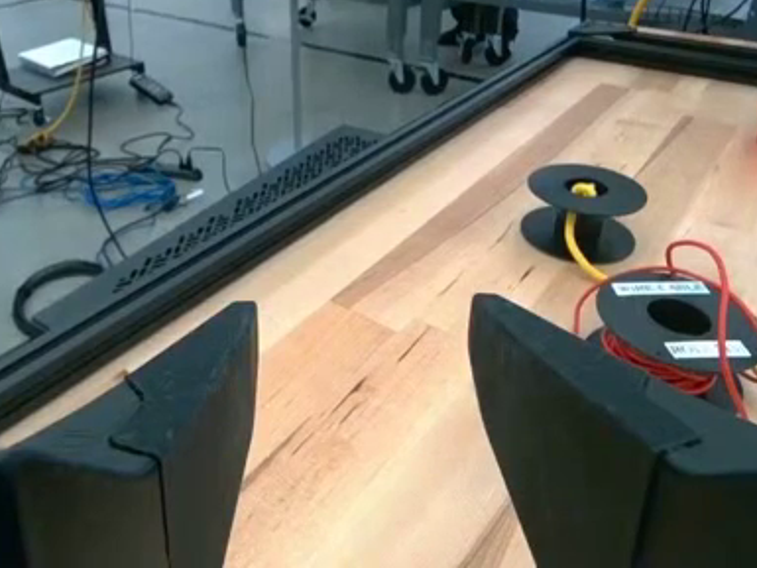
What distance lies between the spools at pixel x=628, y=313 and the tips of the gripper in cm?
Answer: 21.9 cm
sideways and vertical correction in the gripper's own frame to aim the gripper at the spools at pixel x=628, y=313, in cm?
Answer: right: 13.3 cm; down: 8.0 cm
